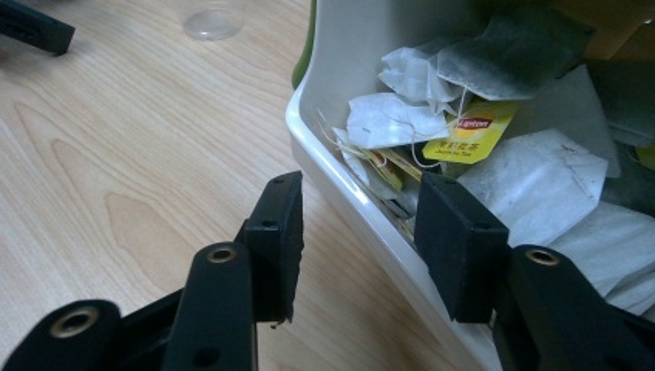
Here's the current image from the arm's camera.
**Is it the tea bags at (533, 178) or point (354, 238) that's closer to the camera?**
the tea bags at (533, 178)

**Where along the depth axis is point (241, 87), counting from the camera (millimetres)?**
230 millimeters

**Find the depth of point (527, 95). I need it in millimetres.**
120 millimeters

